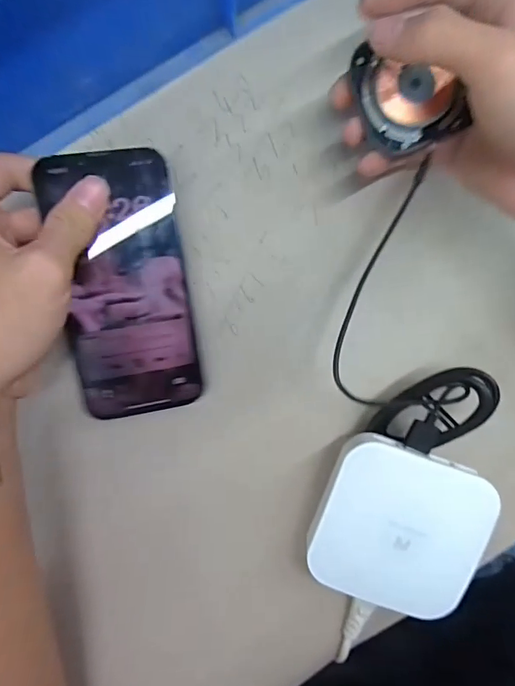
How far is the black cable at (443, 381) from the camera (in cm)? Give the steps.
Edge pixels: (414, 173), (488, 419)
Actual size parallel to the image plane ~ 14.8 cm
Apparent size = sqrt((488 - 414)**2 + (419 - 173)**2) = 257 px
Focal length ~ 440 px
Distance from the camera = focal length * actual size / apparent size = 440 * 14.8 / 257 = 25.3 cm
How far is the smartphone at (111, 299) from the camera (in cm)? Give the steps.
Edge pixels: (96, 150), (150, 412)
Actual size parallel to the image plane ~ 15.0 cm
Apparent size = sqrt((150 - 96)**2 + (412 - 150)**2) = 268 px
Distance from the camera = focal length * actual size / apparent size = 440 * 15.0 / 268 = 24.6 cm
